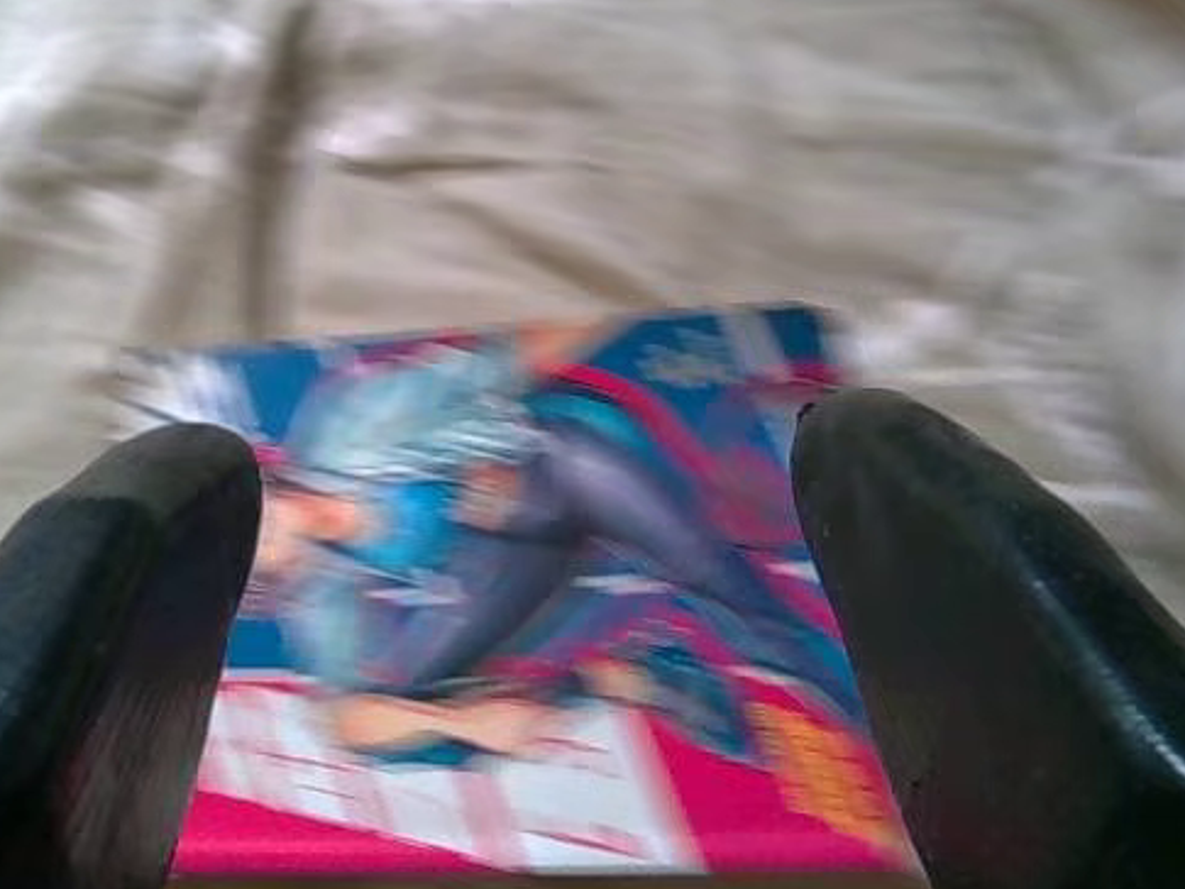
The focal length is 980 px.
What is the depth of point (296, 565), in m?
0.279
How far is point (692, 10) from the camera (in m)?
0.315
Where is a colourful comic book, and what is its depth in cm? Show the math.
Pixel: (536, 641)
Opposite edges: (494, 331), (533, 870)
Size in the image = sqrt((533 - 494)^2 + (870 - 331)^2) = 540 px
Actual size: about 14.6 cm
Distance = focal length * actual size / size in the image = 980 * 14.6 / 540 = 26.5 cm
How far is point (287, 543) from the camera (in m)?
0.281
